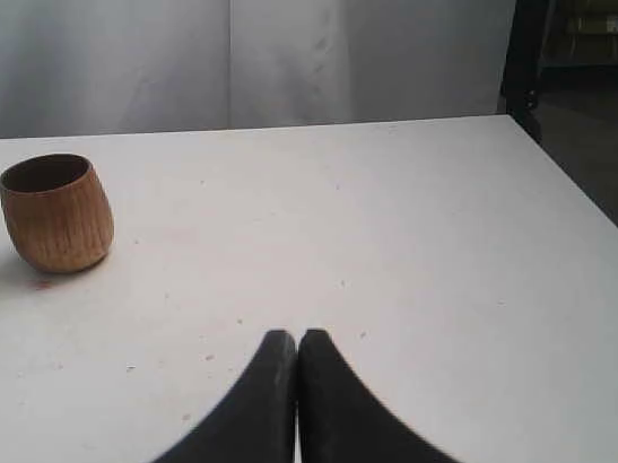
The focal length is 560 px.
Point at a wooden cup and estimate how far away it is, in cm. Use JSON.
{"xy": [57, 211], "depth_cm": 39.9}
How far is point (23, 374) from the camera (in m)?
0.357
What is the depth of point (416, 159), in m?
0.597
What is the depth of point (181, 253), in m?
0.463
